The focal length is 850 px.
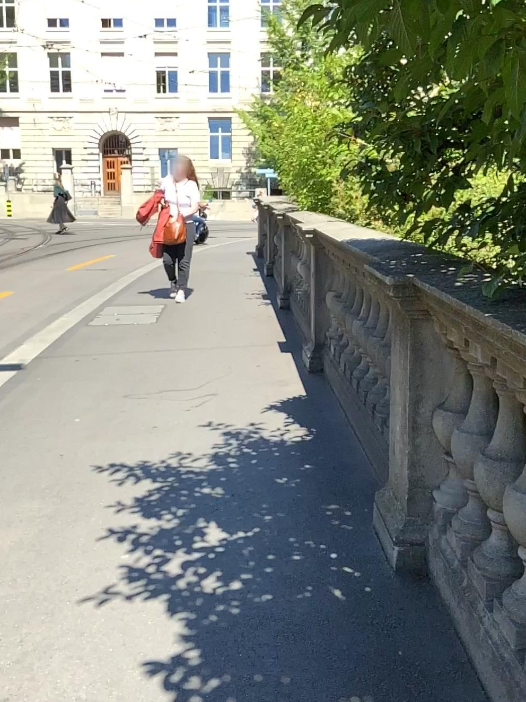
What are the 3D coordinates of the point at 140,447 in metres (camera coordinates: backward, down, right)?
(-4.55, 0.51, -0.65)

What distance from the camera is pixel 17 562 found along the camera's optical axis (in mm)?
3238

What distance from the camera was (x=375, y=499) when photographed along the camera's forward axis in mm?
3361

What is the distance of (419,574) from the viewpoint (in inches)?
116

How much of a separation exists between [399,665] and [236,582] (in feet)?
2.39

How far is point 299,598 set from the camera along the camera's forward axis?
2854mm

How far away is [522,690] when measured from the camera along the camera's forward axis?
2053 mm

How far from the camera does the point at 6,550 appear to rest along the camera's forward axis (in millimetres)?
3345

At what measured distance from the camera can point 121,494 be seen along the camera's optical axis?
3893mm

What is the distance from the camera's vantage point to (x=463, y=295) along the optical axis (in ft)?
7.63

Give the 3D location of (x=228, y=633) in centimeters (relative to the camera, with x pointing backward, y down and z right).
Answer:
(-264, 87, -11)

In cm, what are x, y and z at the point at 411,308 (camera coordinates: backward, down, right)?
(-301, -15, 52)

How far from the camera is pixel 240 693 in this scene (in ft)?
7.63
